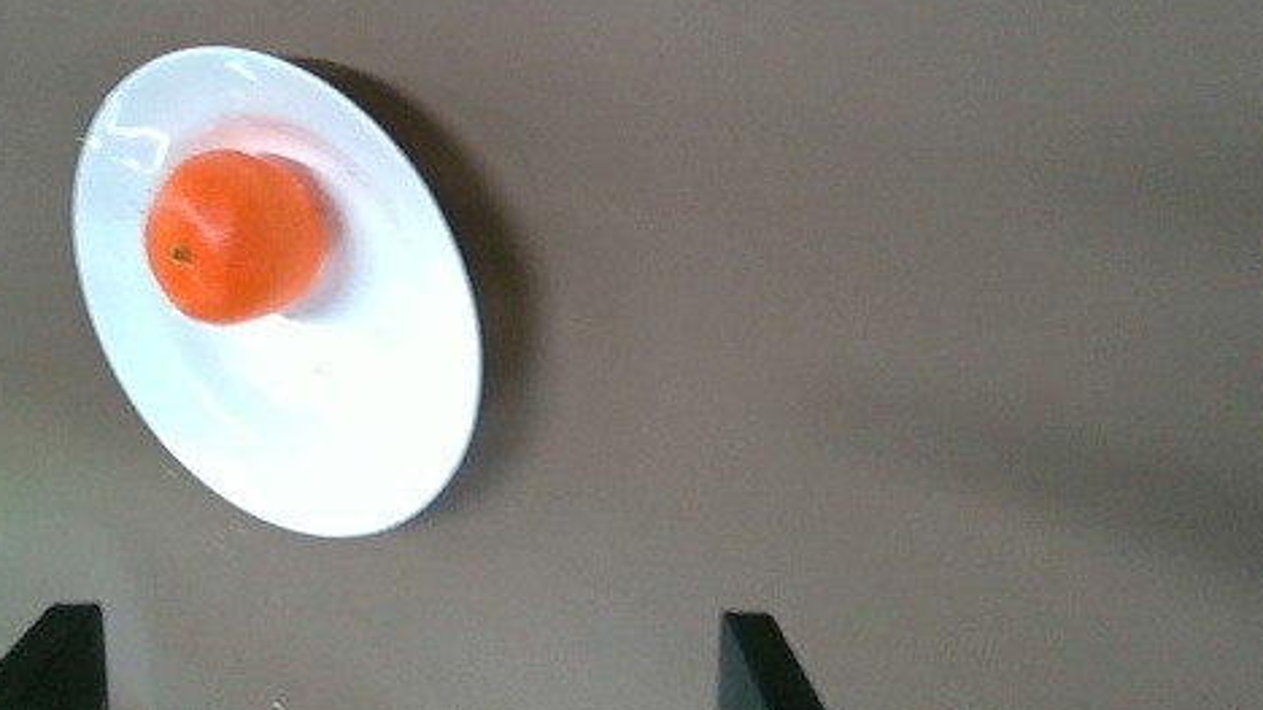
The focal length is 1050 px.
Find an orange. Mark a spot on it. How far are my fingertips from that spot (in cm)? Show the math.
Where the fingertips would meet: at (421, 635), depth ~ 16.4 cm
Orange: at (233, 217), depth ~ 41.5 cm
Forward = object depth - fingertip depth = 41.5 - 16.4 = 25.1 cm
Right of the fingertips ~ -9.1 cm
Down from the fingertips ~ -7.5 cm
Total distance = sqrt(forward**2 + right**2 + down**2) = sqrt(25.1**2 + (-9.1)**2 + (-7.5)**2) = 27.7 cm
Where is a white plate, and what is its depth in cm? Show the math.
Location: (325, 414)
Opposite edges: (160, 58), (393, 524)
Apparent span = sqrt((393 - 160)**2 + (524 - 58)**2) = 521 px
Physical span ~ 22.1 cm
Depth = focal length * physical span / apparent span = 1050 * 22.1 / 521 = 44.5 cm
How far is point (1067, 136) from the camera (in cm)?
30.8
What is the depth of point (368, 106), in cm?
43.4
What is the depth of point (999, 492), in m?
0.352
